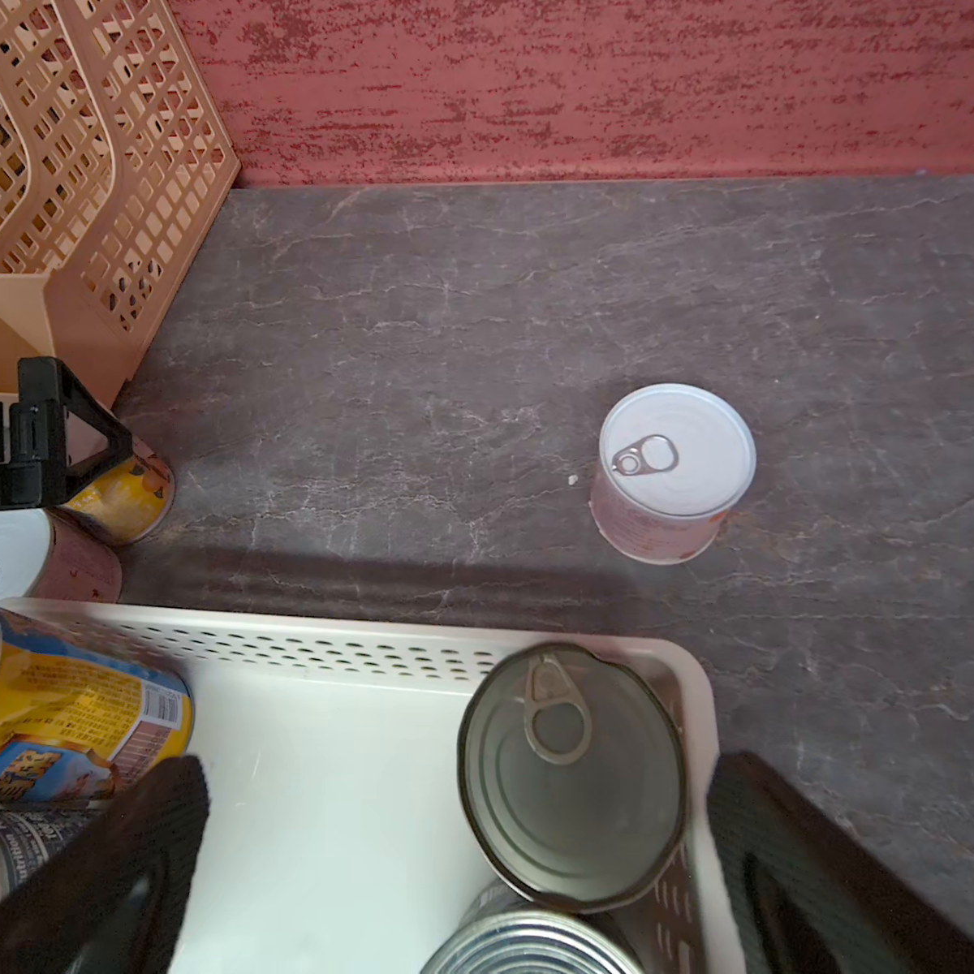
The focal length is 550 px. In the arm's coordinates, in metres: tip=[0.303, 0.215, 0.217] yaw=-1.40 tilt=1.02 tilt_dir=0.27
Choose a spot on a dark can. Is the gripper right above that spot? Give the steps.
Dark can: at (571, 777)
Where the gripper would land: (501, 811)
Offset right in the image ≈ 0.023 m
Offset up in the image ≈ 0.009 m
Image right, in the arm's axes = (cos(yaw), sin(yaw)) = (cos(-1.40), sin(-1.40)) = (0.170, -0.985)
Image up, in the arm's axes = (-sin(yaw), cos(yaw)) = (0.985, 0.170)
Move = offset right · image right + offset up · image up = 0.023 · (0.170, -0.985) + 0.009 · (0.985, 0.170) = (0.013, -0.021) m
Target = tip + move = (0.303, 0.215) + (0.013, -0.021) = (0.316, 0.194) m
Length of the move = √(0.013² + (-0.021)²) = 0.025 m
Lined up (within 0.02 m)? 0.025 ≥ 0.02, so no
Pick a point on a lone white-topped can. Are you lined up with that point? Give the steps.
Lone white-topped can: at (672, 463)
Where the gripper would land: (501, 811)
Offset right in the image ≈ 0.089 m
Offset up in the image ≈ 0.146 m
Image right, in the arm's axes = (cos(yaw), sin(yaw)) = (cos(-1.40), sin(-1.40)) = (0.170, -0.985)
Image up, in the arm's axes = (-sin(yaw), cos(yaw)) = (0.985, 0.170)
Move = offset right · image right + offset up · image up = 0.089 · (0.170, -0.985) + 0.146 · (0.985, 0.170) = (0.159, -0.063) m
Target = tip + move = (0.303, 0.215) + (0.159, -0.063) = (0.462, 0.152) m
Length of the move = √(0.159² + (-0.063)²) = 0.171 m
Lined up (within 0.02 m)? 0.171 ≥ 0.02, so no
